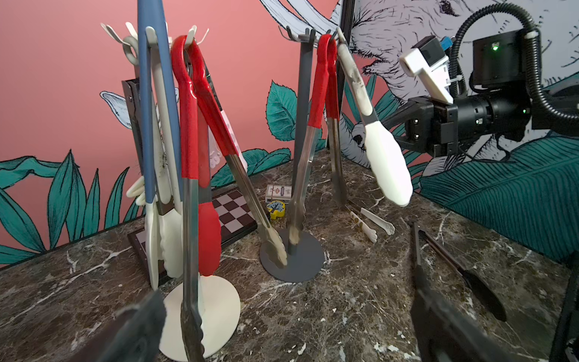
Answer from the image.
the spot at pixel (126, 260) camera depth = 21.0 inches.
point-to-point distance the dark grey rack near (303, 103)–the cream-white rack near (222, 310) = 14.0 inches.
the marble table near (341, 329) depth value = 17.5 inches.
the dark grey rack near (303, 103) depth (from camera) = 15.4 inches.
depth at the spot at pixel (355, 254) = 22.7 inches.
